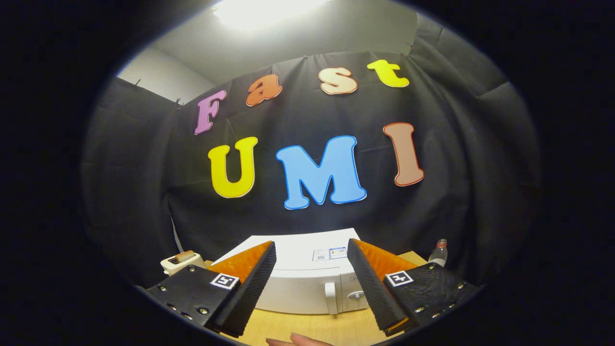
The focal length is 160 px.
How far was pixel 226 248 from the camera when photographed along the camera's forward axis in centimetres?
66.5

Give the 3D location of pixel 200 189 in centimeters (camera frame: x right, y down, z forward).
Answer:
(-59.8, 6.4, 69.2)

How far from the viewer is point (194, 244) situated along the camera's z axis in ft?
2.234

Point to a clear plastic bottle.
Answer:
[438, 253]

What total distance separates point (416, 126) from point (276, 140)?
623mm

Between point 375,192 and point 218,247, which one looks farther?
point 218,247

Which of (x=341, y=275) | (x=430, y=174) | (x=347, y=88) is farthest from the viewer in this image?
(x=347, y=88)

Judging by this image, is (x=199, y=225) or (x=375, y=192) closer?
(x=375, y=192)

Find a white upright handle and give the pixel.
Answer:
(330,298)

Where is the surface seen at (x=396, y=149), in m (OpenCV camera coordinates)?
(0.339, -0.135, 0.554)

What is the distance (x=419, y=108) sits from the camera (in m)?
0.535

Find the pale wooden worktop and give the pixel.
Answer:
[307, 326]

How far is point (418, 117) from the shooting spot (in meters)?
0.536

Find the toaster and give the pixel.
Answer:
(182, 262)

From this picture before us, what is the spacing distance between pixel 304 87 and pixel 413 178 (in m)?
0.686

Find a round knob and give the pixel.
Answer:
[356,294]

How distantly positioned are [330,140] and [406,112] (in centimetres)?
39.1

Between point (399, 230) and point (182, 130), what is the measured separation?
4.632 ft

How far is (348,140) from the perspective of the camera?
0.592 m

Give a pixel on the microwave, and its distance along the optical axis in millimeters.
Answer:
(307, 277), 270 millimeters

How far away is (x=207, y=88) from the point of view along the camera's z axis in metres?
1.480

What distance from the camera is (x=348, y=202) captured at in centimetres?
58.4

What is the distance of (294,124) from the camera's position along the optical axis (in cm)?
64.0
